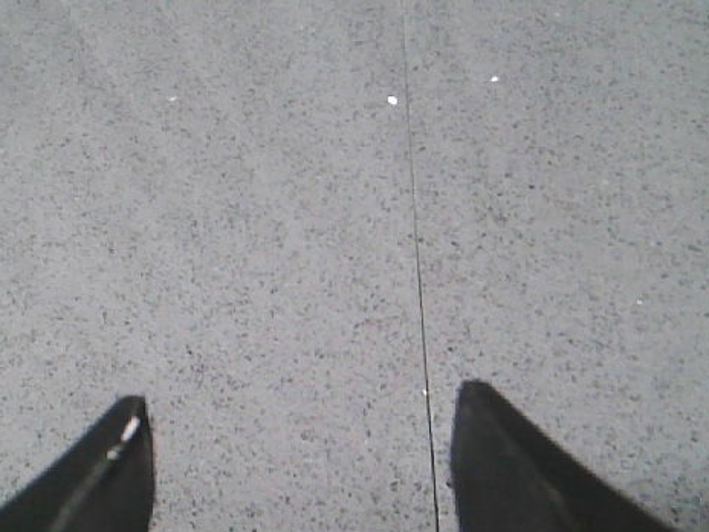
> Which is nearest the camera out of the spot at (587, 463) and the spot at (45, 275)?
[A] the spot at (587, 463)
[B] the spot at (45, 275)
A
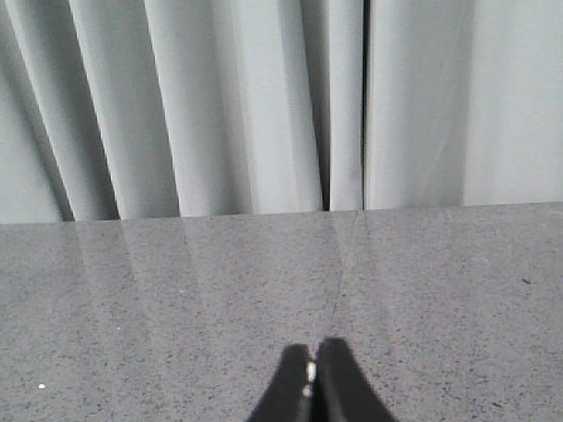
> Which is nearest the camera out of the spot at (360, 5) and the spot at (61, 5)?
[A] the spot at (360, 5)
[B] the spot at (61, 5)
A
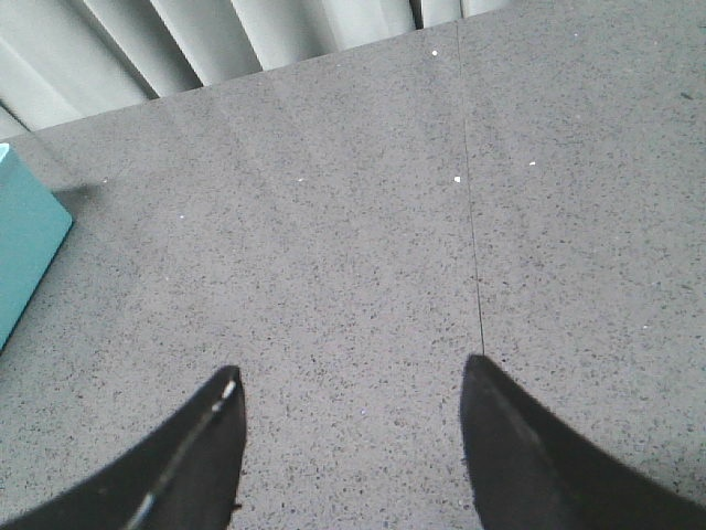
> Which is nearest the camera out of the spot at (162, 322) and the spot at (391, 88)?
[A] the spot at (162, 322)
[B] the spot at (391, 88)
A
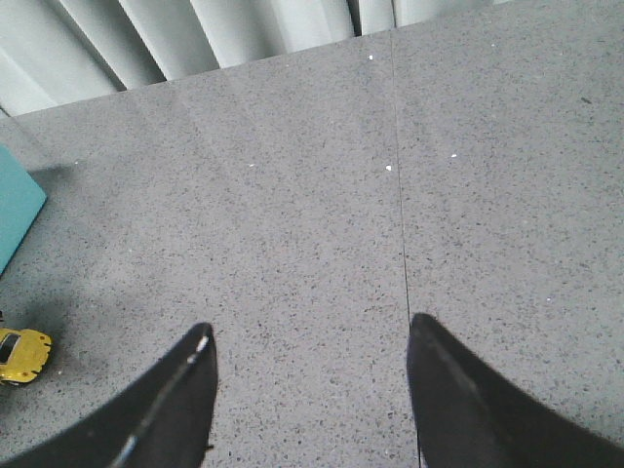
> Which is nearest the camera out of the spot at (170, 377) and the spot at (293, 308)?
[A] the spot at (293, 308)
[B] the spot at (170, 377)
B
